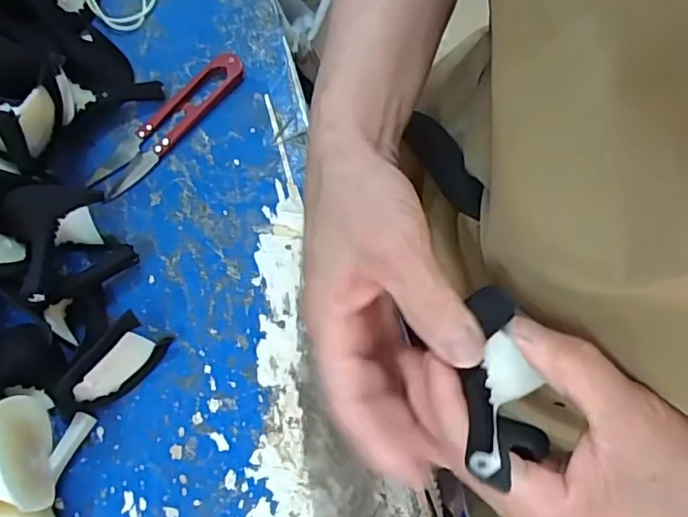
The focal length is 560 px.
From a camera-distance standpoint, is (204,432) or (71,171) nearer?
(204,432)

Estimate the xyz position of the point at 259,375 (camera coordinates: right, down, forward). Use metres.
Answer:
(-0.046, 0.063, 0.303)

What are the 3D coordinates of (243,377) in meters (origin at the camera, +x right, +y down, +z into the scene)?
(-0.054, 0.065, 0.303)

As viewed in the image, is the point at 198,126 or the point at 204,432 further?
the point at 198,126

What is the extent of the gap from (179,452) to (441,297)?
6.69 inches

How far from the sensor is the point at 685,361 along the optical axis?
0.664 ft

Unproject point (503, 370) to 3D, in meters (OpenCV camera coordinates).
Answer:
(0.065, 0.045, 0.226)

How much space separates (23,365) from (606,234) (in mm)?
283

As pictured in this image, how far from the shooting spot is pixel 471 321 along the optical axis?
0.222 meters

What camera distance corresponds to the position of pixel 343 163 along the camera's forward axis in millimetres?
237

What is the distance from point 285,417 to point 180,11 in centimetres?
26.7

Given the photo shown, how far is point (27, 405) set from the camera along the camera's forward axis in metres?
0.263

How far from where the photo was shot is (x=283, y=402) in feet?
0.982

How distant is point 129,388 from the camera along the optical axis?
0.301 metres

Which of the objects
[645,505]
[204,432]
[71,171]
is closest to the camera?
[645,505]

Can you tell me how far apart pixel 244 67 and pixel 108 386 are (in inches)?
8.12

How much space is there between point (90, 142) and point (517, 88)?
0.257 metres

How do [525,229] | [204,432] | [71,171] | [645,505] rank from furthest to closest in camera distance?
[71,171] > [204,432] > [525,229] > [645,505]

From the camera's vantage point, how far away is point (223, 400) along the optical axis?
0.301m

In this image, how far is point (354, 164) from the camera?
0.236 metres

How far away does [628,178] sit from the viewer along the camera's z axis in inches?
7.14

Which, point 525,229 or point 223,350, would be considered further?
point 223,350

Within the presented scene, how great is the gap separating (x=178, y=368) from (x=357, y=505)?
11.9 centimetres
